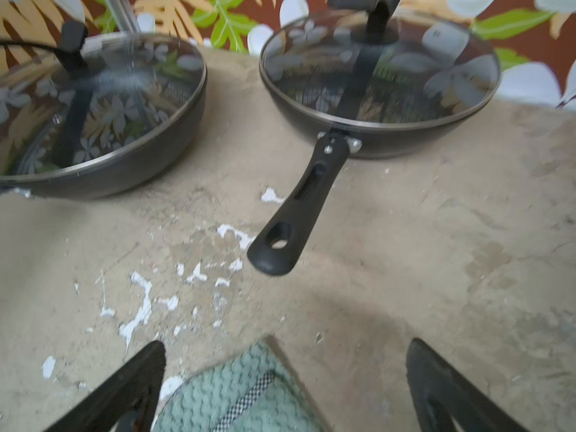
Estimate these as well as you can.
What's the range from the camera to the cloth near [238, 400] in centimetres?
19
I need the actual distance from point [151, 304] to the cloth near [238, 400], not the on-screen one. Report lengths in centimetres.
13
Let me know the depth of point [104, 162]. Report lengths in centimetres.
24
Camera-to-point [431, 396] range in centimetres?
7
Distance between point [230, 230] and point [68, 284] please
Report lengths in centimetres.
19
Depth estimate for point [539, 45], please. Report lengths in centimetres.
39
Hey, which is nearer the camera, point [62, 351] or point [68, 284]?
point [62, 351]
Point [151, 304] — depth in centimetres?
25
